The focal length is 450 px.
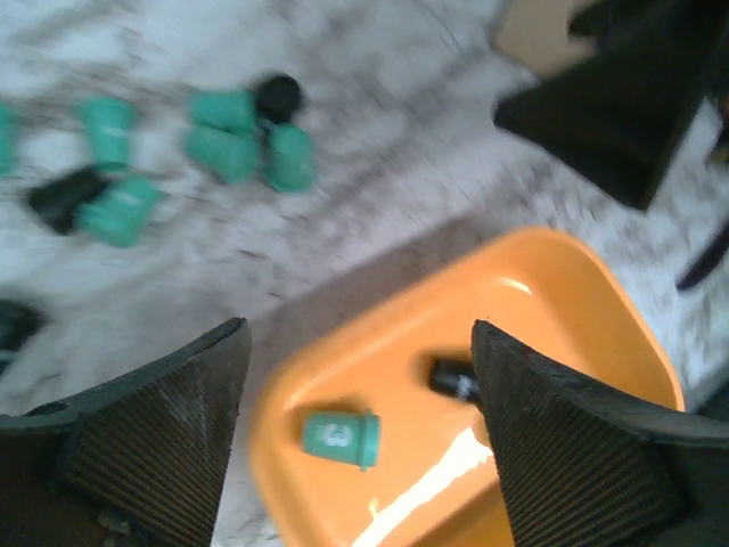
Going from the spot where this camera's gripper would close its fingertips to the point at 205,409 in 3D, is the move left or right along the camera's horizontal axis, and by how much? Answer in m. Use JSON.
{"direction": "left", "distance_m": 0.032}

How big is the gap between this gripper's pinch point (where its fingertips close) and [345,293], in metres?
0.164

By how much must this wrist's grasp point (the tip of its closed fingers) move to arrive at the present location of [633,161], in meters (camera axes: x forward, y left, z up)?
(0.021, -0.111, 0.062)

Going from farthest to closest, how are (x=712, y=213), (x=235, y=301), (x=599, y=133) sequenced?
(x=712, y=213), (x=235, y=301), (x=599, y=133)

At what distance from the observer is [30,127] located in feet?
0.990

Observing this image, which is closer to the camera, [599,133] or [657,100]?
[657,100]

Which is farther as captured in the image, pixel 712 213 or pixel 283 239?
pixel 712 213

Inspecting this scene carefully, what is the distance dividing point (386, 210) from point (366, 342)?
0.102 metres

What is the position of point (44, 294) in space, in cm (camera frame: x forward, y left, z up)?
(27.5, 19.9, -1.2)

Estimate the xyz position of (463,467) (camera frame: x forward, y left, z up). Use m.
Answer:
(0.294, -0.066, -0.128)

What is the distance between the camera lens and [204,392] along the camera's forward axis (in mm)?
108

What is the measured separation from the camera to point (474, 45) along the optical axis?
40.1 centimetres

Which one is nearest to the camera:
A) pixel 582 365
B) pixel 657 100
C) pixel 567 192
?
pixel 657 100

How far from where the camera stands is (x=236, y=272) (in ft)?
0.991

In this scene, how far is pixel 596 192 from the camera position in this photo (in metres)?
0.383

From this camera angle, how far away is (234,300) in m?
0.297

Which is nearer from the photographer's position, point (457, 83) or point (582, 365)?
point (582, 365)

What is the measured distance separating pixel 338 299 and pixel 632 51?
0.216 meters

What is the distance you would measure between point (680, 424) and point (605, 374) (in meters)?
0.283

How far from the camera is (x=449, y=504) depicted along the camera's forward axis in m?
0.286

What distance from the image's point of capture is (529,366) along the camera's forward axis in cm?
10.0

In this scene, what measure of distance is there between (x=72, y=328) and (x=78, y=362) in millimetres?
22

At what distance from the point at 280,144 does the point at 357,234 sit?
8.3 cm

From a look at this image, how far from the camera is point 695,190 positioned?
40.6 cm

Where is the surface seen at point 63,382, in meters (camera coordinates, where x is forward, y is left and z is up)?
(0.264, 0.180, -0.064)

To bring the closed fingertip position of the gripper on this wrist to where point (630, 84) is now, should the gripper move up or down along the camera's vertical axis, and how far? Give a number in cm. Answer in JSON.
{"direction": "up", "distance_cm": 8.5}

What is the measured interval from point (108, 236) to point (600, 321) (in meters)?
0.324
